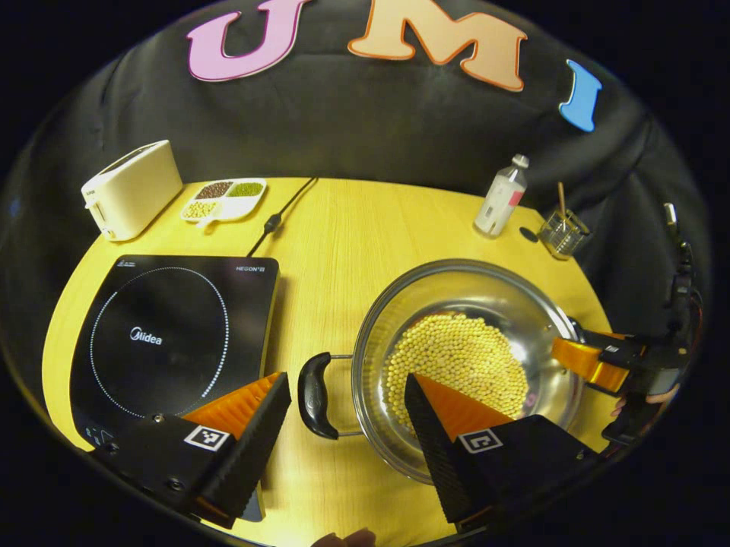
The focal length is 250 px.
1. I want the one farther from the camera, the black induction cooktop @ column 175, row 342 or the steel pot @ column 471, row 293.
The steel pot
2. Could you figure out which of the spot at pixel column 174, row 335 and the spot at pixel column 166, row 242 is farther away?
The spot at pixel column 166, row 242
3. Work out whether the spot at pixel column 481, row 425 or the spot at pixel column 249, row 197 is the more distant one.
The spot at pixel column 249, row 197
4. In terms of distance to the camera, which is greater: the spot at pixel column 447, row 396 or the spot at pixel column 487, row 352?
The spot at pixel column 487, row 352
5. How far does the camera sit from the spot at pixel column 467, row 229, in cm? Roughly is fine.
45 centimetres
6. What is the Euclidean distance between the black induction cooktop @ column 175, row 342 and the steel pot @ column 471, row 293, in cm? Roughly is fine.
33 centimetres
